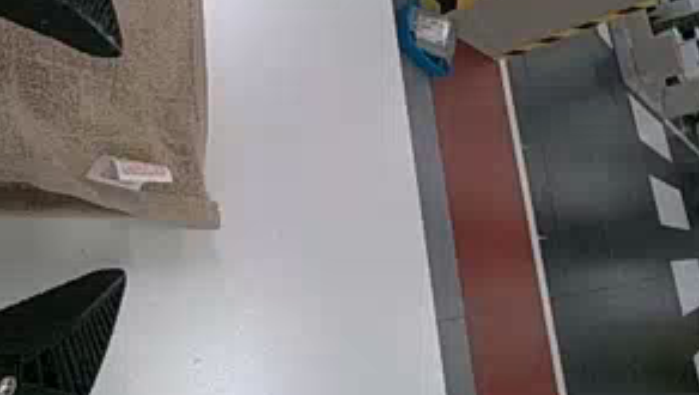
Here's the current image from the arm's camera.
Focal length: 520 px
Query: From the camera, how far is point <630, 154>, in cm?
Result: 536.2 cm
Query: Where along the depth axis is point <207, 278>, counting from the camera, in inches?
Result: 10.8 in
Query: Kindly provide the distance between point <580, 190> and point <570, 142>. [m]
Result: 0.354 m
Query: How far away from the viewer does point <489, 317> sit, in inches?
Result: 92.0 in
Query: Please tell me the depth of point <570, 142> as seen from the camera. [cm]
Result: 384.6 cm
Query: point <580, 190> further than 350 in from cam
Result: No
